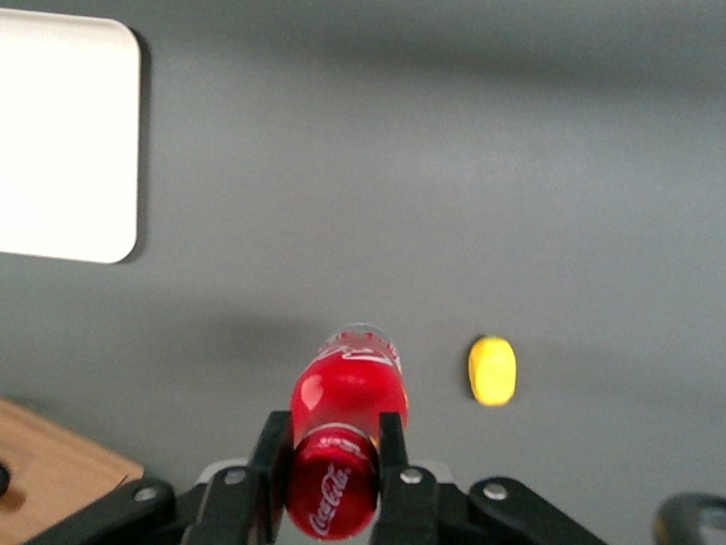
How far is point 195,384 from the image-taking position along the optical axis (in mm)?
590

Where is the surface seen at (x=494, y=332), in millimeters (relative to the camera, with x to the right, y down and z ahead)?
(154, 70, 570)

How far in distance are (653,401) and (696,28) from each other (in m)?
0.419

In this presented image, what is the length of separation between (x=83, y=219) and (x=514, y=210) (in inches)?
19.49

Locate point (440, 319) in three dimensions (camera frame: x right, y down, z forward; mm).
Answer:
(90, 55, 569)

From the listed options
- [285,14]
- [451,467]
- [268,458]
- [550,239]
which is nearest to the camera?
[268,458]

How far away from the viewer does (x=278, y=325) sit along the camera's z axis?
0.574 metres

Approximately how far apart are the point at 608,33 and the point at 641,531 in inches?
23.62

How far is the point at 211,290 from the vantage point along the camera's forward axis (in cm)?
56.9

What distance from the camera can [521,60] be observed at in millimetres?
518

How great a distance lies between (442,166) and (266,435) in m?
0.451

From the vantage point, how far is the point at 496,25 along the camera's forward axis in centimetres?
51.2

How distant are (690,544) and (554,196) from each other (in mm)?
425

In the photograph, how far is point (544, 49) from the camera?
20.29 inches

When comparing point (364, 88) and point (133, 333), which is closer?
point (364, 88)

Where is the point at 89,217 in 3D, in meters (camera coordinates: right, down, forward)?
(-0.317, -0.063, 0.556)

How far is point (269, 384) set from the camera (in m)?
0.587

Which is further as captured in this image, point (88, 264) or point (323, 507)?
point (88, 264)

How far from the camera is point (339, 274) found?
0.562m

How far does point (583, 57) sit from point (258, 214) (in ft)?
1.290

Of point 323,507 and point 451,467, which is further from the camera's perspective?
point 451,467

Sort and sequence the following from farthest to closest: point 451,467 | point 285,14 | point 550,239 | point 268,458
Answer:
1. point 451,467
2. point 550,239
3. point 285,14
4. point 268,458

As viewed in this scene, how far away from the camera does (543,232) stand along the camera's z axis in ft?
1.801
